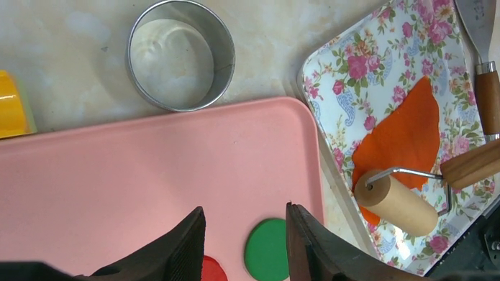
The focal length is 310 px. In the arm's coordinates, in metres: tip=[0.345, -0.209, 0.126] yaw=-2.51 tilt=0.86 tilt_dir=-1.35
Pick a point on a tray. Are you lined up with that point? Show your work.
Tray: pixel (360, 75)
Going straight down, the gripper lands at: (192, 184)
Offset right in the image ≈ 0.168 m
Offset up in the image ≈ 0.099 m
Image right, in the arm's axes = (cos(yaw), sin(yaw)) = (cos(-2.51), sin(-2.51)) = (-0.807, -0.590)
Image up, in the arm's axes = (-sin(yaw), cos(yaw)) = (0.590, -0.807)
Move = offset right × image right + offset up × image up = 0.168 × (-0.807, -0.590) + 0.099 × (0.590, -0.807) = (-0.077, -0.179) m
Goal = tip + move = (0.345, -0.209) + (-0.077, -0.179) = (0.268, -0.388) m
Distance to move = √((-0.077)² + (-0.179)²) = 0.195 m
Lined up (within 0.02 m)? 0.195 ≥ 0.02, so no
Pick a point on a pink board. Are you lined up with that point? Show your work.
Pink board: pixel (63, 197)
Going straight down, the gripper lands at: (192, 184)
Offset right in the image ≈ -0.089 m
Offset up in the image ≈ -0.003 m
Image right, in the arm's axes = (cos(yaw), sin(yaw)) = (cos(-2.51), sin(-2.51)) = (-0.807, -0.590)
Image up, in the arm's axes = (-sin(yaw), cos(yaw)) = (0.590, -0.807)
Move = offset right × image right + offset up × image up = -0.089 × (-0.807, -0.590) + (-0.003) × (0.590, -0.807) = (0.070, 0.055) m
Goal = tip + move = (0.345, -0.209) + (0.070, 0.055) = (0.415, -0.154) m
Distance to move = √(0.070² + 0.055²) = 0.089 m
Lined up (within 0.02 m)? 0.089 ≥ 0.02, so no
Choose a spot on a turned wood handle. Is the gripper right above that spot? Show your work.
Turned wood handle: pixel (474, 165)
Going straight down, the gripper lands at: (192, 184)
Offset right in the image ≈ 0.225 m
Offset up in the image ≈ 0.013 m
Image right, in the arm's axes = (cos(yaw), sin(yaw)) = (cos(-2.51), sin(-2.51)) = (-0.807, -0.590)
Image up, in the arm's axes = (-sin(yaw), cos(yaw)) = (0.590, -0.807)
Move = offset right × image right + offset up × image up = 0.225 × (-0.807, -0.590) + 0.013 × (0.590, -0.807) = (-0.174, -0.143) m
Goal = tip + move = (0.345, -0.209) + (-0.174, -0.143) = (0.171, -0.352) m
Distance to move = √((-0.174)² + (-0.143)²) = 0.225 m
Lined up (within 0.02 m)? 0.225 ≥ 0.02, so no
